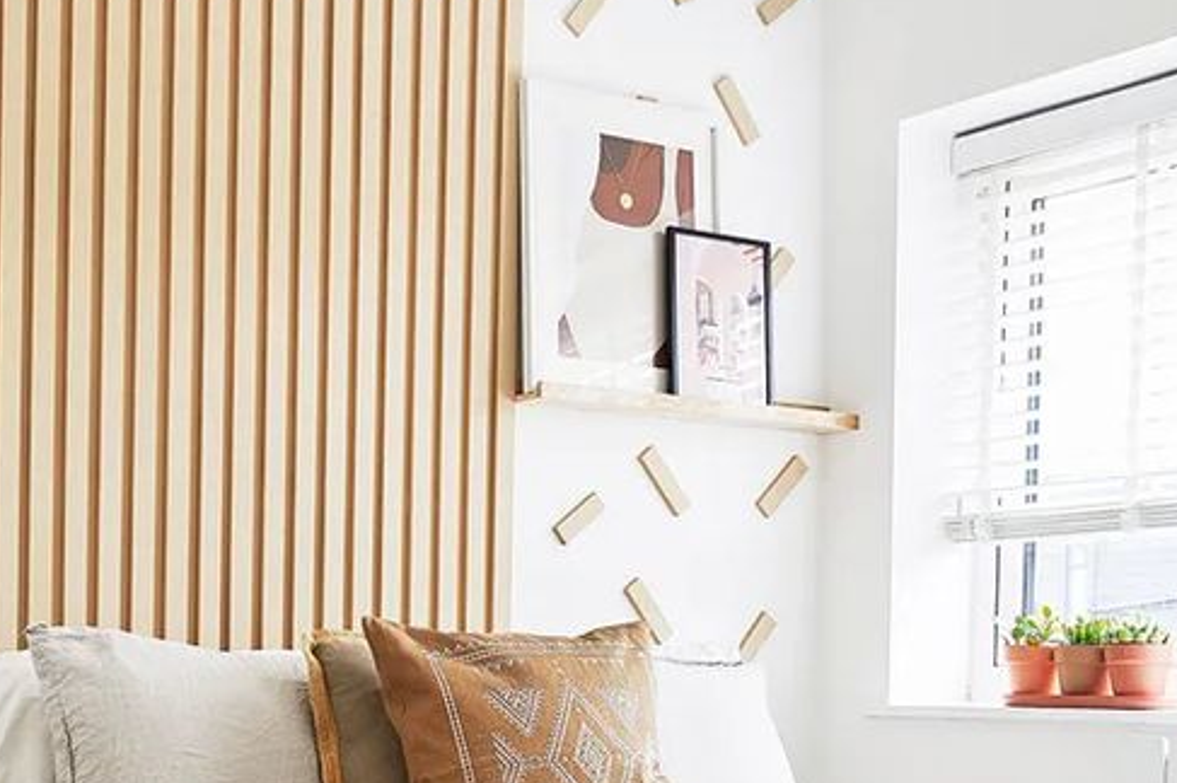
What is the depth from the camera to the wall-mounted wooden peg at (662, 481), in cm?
370.1
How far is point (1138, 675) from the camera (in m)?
3.387
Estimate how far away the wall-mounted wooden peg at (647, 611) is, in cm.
368.0
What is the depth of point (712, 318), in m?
3.682
